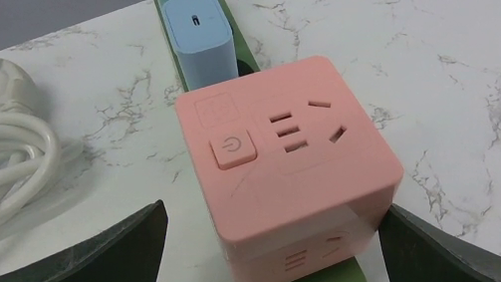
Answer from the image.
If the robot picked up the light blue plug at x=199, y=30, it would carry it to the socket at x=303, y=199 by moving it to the right in the frame.
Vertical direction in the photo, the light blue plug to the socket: down.
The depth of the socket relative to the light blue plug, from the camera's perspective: closer.
